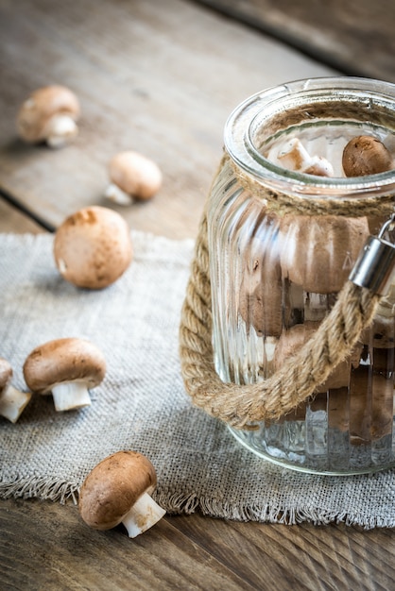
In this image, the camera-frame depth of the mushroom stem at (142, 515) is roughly 0.58 metres.
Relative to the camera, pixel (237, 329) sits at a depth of 0.60 metres.
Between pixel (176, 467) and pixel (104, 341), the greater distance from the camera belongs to pixel (104, 341).
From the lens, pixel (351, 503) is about 0.58 metres away.
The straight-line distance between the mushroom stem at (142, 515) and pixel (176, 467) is 0.04 metres.
